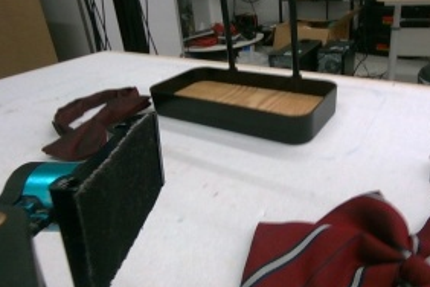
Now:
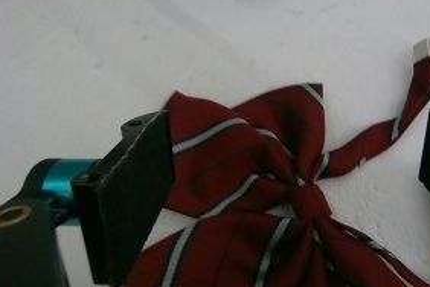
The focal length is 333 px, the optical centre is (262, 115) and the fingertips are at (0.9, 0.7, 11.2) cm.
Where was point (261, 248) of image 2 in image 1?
out of view
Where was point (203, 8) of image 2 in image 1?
[256, 168]
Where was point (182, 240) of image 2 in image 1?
out of view
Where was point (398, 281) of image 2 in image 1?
out of view
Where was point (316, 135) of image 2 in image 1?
[398, 218]
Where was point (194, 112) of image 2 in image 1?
[283, 231]
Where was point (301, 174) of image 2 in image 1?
[403, 249]
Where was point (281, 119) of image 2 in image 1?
[361, 219]
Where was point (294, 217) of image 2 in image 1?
out of view
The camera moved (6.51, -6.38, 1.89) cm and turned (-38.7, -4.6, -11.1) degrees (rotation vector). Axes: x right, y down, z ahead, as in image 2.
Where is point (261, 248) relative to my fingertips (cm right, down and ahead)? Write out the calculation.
Same point in image 1: out of view, so can't triangulate
Depth by eye: about 14.8 cm
Right of the camera = (x - centre x) * depth / focal length = (261 - 262) * 14.8 / 333 = 0.0 cm
Down from the camera = (y - centre y) * depth / focal length = (248 - 115) * 14.8 / 333 = 5.9 cm
Offset = (right, down, depth) - fingertips = (0.0, 5.9, 14.8) - (0.9, 0.7, 11.2) = (-0.9, 5.2, 3.6) cm
If I closed now, would that point be between the fingertips? no
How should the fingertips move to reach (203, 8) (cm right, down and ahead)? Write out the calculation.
Same point in image 1: (256, 168)
Lens distortion: small
Corrected for the turn = (256, 168) rotated by (38.7, 4.6, 11.1) degrees = (298, -73)
Disparity in x = 298 - 203 = 95 px
Pixels from centre = 298 - 262 = 36 px
Depth = (focal length * move right - pixels from centre * move ahead) / disparity = (333 * 6.51 - 36 * 1.89) / 95 = (2167.83 - 68.04) / 95 = 2099.79 / 95 = 22.1 cm
Right of the camera = (x - centre x) * depth / focal length = (203 - 262) * 22.1 / 333 = -3.9 cm
Down from the camera = (y - centre y) * depth / focal length = (8 - 115) * 22.1 / 333 = -7.1 cm
Offset = (right, down, depth) - fingertips = (-3.9, -7.1, 22.1) - (0.9, 0.7, 11.2) = (-4.8, -7.8, 10.9) cm
If I closed now, would that point be between the fingertips? no
